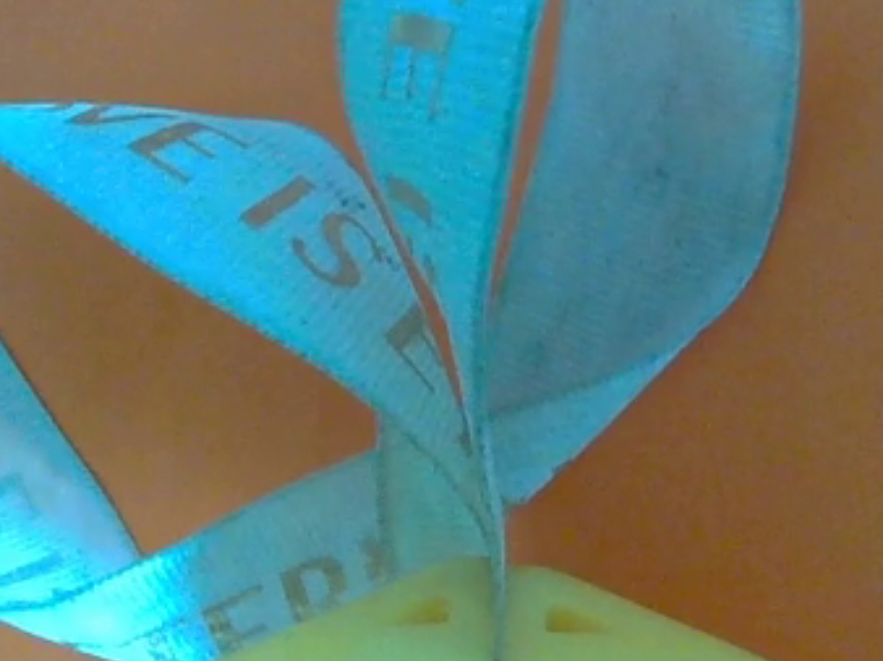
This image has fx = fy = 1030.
If the paper located at column 670, row 111 slid sideways at a constant speed, which way, right or left, would get it out of the photo later? left
Pulling the paper located at column 670, row 111 to centre it in the picture: is the trailing edge its right or left side? right
